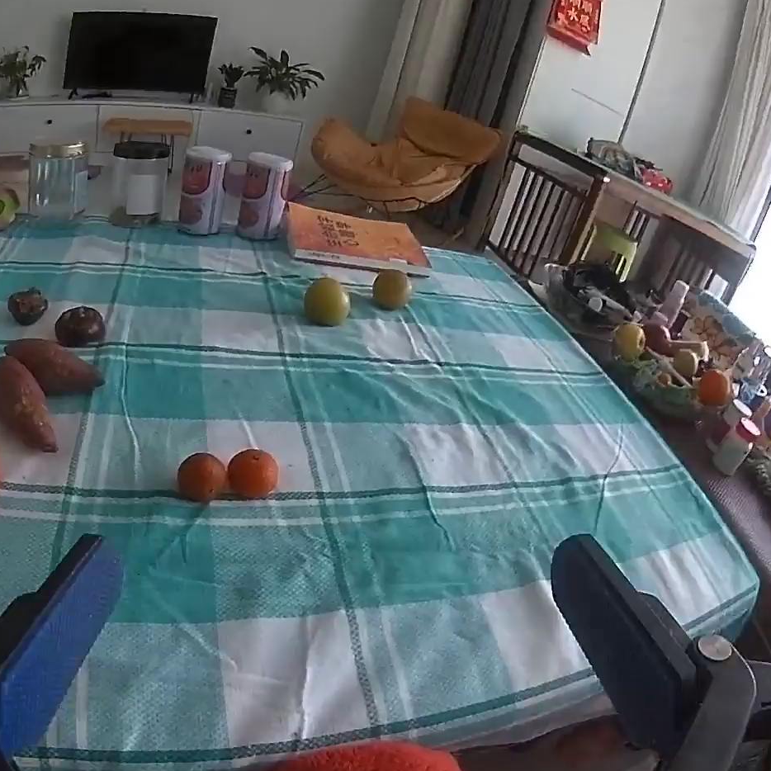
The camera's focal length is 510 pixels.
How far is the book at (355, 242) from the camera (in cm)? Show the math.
Real size ≈ 21.2 cm
Opposite edges: (286, 229), (426, 256)
Size in the image = √((426 − 286)² + (256 − 229)²) = 143 px
Depth = focal length × real size / size in the image = 510 × 21.2 / 143 = 75.6 cm
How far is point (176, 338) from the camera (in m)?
0.469
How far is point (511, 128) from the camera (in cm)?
222.6
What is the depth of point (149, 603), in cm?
26.0
